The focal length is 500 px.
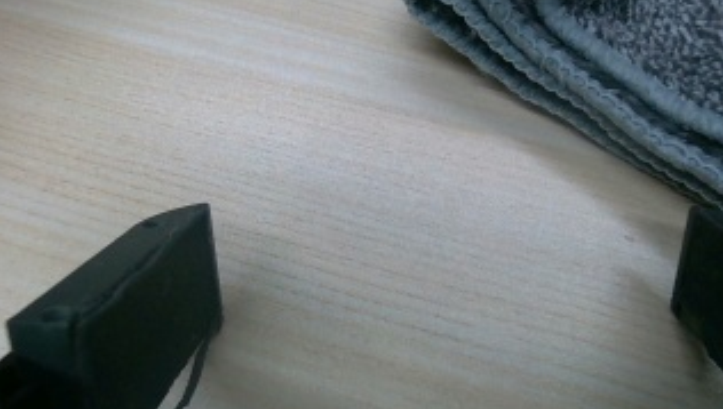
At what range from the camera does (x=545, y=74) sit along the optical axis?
0.356ft

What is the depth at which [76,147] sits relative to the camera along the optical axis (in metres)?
0.123

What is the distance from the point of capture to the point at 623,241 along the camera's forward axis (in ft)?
0.339

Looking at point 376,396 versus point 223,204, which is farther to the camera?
point 223,204

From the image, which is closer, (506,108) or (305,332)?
(305,332)

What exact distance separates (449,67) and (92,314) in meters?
0.100

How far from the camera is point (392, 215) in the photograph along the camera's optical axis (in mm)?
110

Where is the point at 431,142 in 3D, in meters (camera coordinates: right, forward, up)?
(0.017, 0.117, 0.015)

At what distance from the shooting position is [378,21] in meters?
0.135

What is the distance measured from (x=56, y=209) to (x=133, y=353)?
66 mm

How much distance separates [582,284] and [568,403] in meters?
0.024

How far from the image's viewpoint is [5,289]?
0.108m

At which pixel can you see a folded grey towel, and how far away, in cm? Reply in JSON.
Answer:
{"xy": [719, 44], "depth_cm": 8.7}

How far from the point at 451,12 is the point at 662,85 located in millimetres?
49

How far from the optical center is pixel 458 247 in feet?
0.345

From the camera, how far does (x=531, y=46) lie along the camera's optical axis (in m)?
0.104

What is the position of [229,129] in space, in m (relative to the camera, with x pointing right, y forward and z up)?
(-0.031, 0.123, 0.018)
